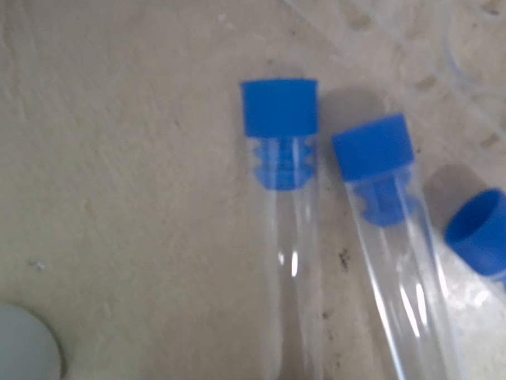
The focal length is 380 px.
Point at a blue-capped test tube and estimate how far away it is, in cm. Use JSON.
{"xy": [375, 152], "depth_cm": 7.9}
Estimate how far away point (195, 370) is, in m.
0.10
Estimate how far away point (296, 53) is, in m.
0.08
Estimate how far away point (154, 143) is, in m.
0.09
